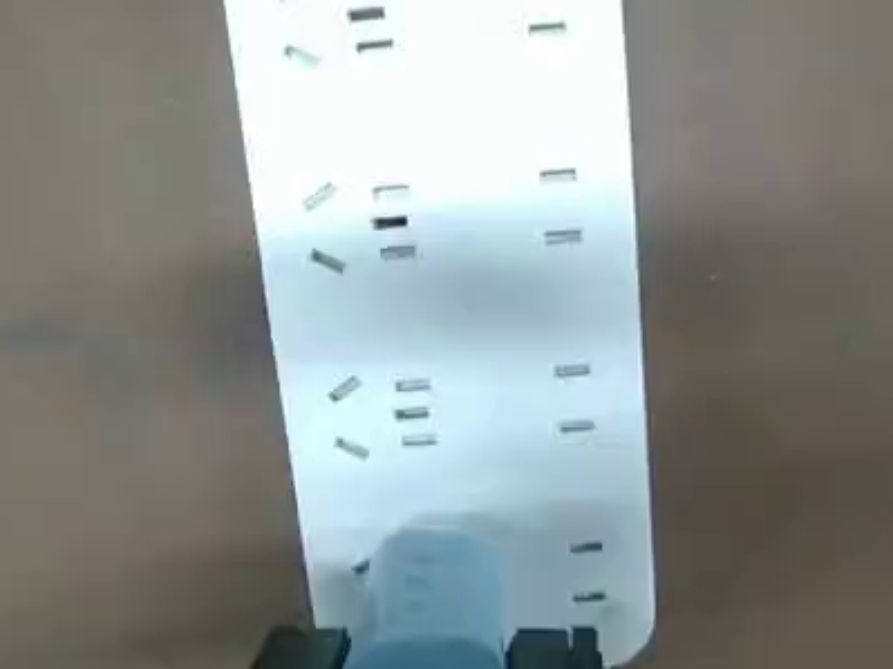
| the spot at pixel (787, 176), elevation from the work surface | 0.0 cm. |
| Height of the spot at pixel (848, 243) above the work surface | 0.0 cm. |
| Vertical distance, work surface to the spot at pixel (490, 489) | 2.1 cm. |
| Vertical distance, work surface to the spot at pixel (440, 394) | 2.1 cm. |
